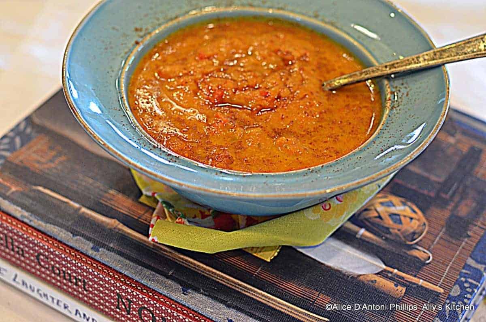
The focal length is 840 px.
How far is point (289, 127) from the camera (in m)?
0.527
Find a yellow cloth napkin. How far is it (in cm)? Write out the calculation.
Location: (244, 229)
Edges: (151, 222), (390, 178)
Span in pixels = sqrt((390 - 151)**2 + (222 - 178)**2) = 243 px
Real span ~ 15.5 cm
Depth = focal length * real span / span in pixels = 840 * 15.5 / 243 = 53.6 cm
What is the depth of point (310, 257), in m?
0.537
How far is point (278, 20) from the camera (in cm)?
61.7
